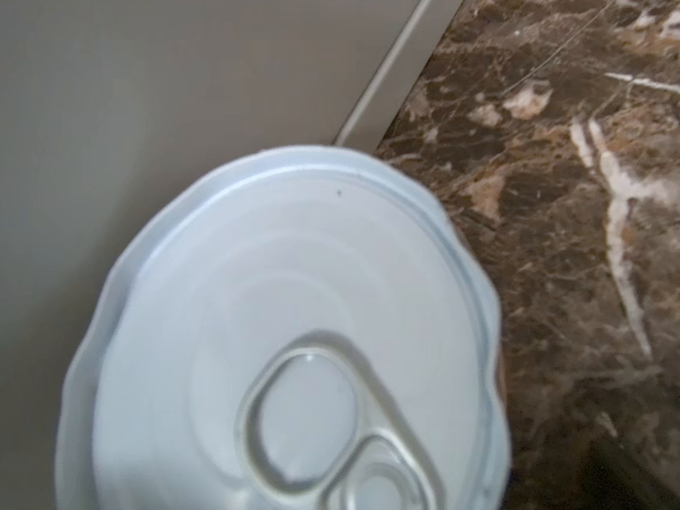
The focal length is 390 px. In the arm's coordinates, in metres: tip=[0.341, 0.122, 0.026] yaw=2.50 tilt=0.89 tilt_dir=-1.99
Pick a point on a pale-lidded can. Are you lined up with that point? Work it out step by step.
Pale-lidded can: pixel (281, 376)
Spot straight below the gripper: (388, 462)
Offset right in the image ~ -0.006 m
Offset up in the image ~ 0.015 m
Image right, in the arm's axes = (cos(yaw), sin(yaw)) = (cos(2.50), sin(2.50)) = (-0.801, 0.598)
Image up, in the arm's axes = (-sin(yaw), cos(yaw)) = (-0.598, -0.801)
Move = offset right * image right + offset up * image up = -0.006 * (-0.801, 0.598) + 0.015 * (-0.598, -0.801) = (-0.004, -0.016) m
New position = tip + move = (0.341, 0.122) + (-0.004, -0.016) = (0.337, 0.106) m
Distance to move = sqrt((-0.004)**2 + (-0.016)**2) = 0.016 m
Lined up (within 0.02 m)? 0.016 < 0.02, so yes
